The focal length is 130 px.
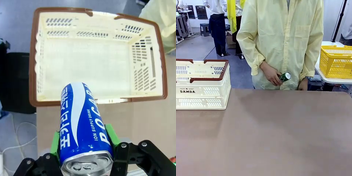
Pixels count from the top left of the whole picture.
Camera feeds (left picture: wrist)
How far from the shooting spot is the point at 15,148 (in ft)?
4.002

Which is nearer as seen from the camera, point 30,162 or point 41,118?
point 30,162

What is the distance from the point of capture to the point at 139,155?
92mm

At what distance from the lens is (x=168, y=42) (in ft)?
2.143

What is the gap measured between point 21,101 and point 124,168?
101.0cm

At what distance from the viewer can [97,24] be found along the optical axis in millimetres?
396

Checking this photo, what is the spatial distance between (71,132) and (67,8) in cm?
31.8

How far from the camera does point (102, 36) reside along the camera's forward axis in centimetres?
50.0

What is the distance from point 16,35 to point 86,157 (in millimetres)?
1587

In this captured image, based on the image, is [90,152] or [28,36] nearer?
[90,152]

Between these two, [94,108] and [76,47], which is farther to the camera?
[76,47]

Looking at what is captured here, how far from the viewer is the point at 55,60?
490 mm

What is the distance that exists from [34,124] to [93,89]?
1.034m

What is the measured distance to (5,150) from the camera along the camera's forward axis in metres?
1.192

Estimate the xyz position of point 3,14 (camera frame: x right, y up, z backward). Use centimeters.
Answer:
(-105.0, 95.4, -125.8)

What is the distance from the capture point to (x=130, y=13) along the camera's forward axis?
159.0 centimetres

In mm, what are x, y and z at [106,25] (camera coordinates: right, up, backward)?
(64, 205, -399)

